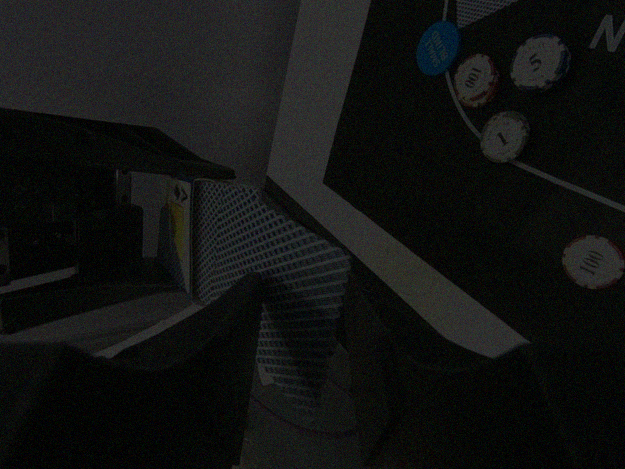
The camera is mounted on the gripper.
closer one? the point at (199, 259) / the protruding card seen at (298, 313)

the protruding card seen at (298, 313)

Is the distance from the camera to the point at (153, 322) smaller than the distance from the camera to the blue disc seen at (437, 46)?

no

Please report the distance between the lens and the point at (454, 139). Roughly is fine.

38 cm

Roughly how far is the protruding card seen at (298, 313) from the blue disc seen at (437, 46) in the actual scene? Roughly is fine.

34 cm

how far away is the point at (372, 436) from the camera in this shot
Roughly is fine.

8 cm

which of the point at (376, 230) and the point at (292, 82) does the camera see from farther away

the point at (292, 82)

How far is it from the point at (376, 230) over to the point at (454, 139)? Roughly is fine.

15 cm

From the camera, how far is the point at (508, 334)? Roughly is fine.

34 cm

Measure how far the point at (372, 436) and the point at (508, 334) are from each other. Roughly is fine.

31 cm

